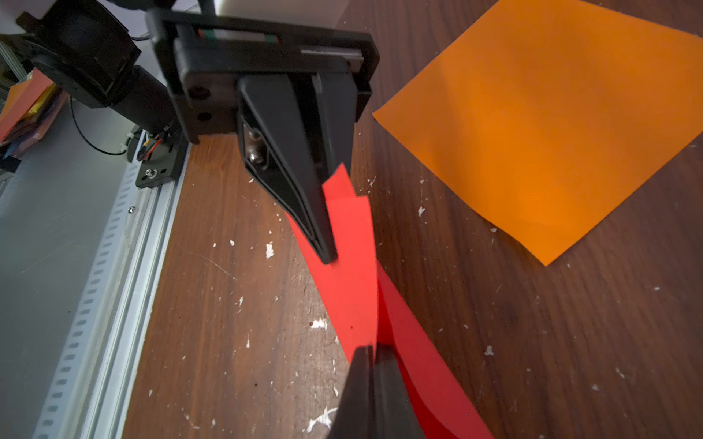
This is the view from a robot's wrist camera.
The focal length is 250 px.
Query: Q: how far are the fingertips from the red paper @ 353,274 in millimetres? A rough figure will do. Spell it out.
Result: Thirty-one millimetres
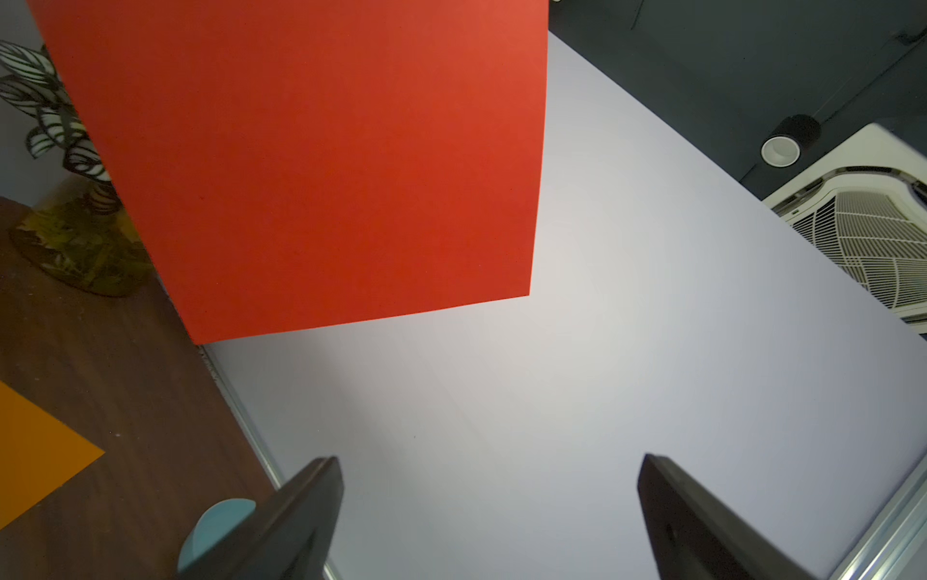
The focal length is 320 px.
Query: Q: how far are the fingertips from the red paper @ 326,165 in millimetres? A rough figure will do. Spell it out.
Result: One hundred thirty-six millimetres
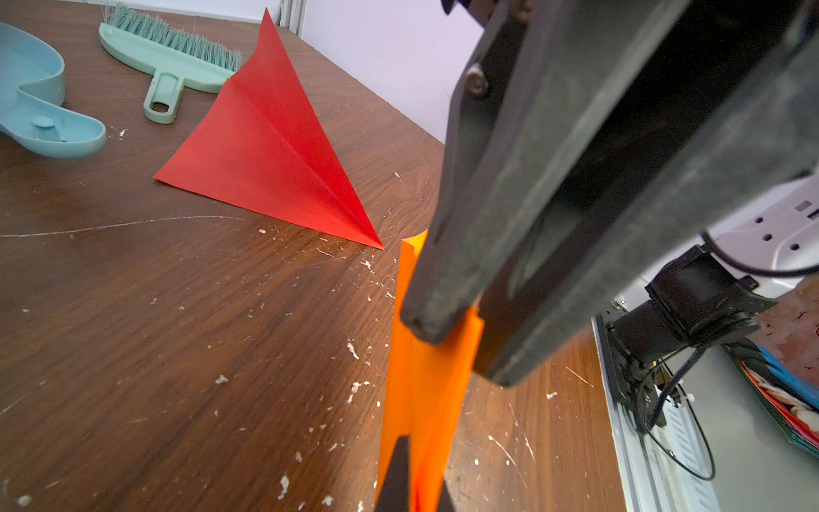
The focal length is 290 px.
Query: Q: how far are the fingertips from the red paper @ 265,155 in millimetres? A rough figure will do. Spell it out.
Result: Two hundred ninety-six millimetres
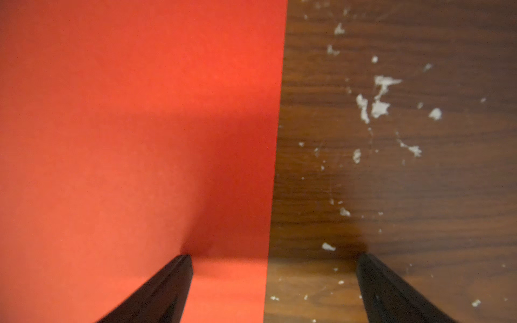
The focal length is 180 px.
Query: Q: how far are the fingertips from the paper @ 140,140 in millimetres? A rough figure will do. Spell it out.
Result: Eighty-three millimetres
